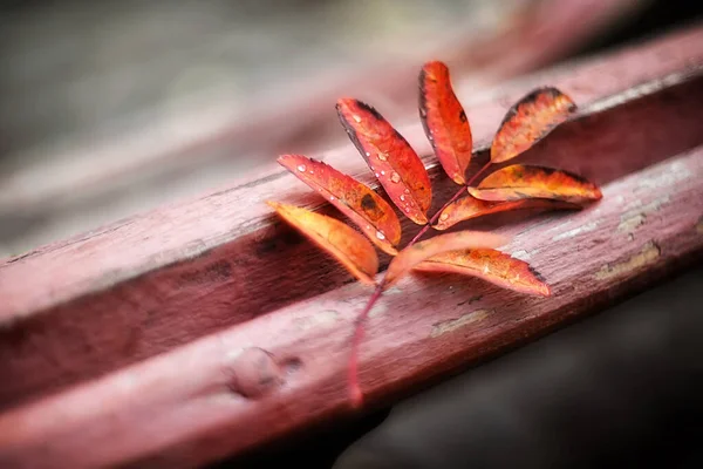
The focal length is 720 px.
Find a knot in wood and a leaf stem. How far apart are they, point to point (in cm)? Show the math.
Knot in wood: at (256, 373), depth ≈ 19.1 cm
Leaf stem: at (377, 294), depth ≈ 20.3 cm
Gap across the image ≈ 3.8 cm
Depth gap = 20.3 − 19.1 = 1.2 cm
Straight-line distance = √(gap across the image² + depth gap²) = √(3.8² + 1.2²) = 4.0 cm
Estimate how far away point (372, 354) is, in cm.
19.9
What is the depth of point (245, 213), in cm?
21.3
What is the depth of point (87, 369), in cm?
20.1
